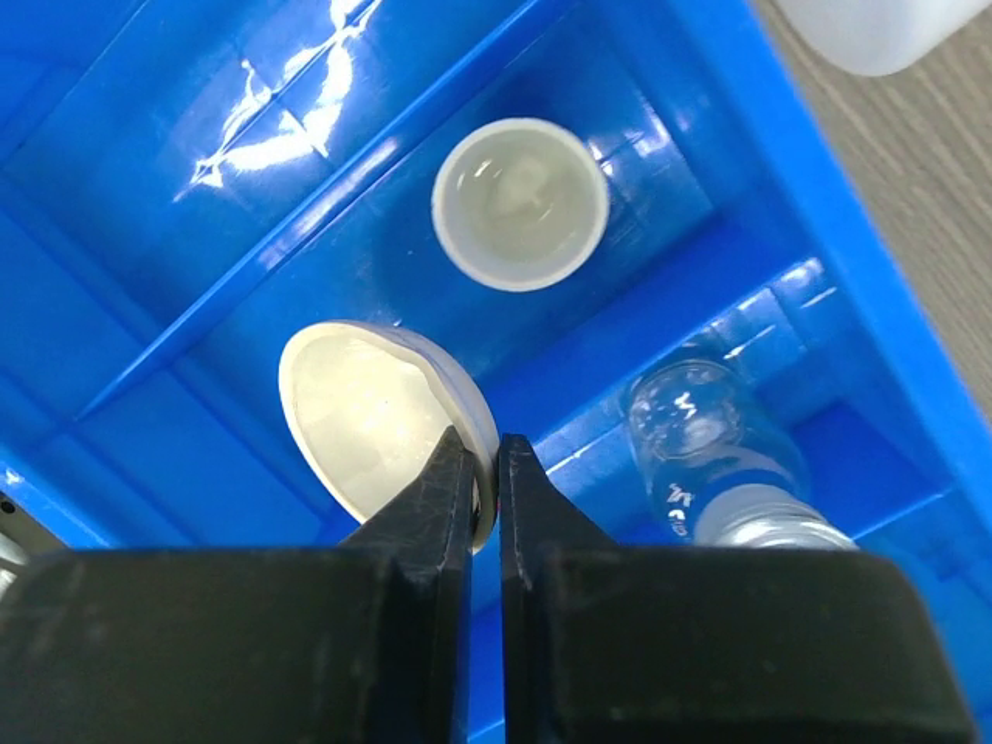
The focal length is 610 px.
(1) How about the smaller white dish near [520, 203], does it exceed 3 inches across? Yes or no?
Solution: No
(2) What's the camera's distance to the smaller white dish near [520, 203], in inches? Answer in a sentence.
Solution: It's about 6.4 inches away.
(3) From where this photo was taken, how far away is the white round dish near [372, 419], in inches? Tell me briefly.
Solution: Estimated at 5.7 inches.
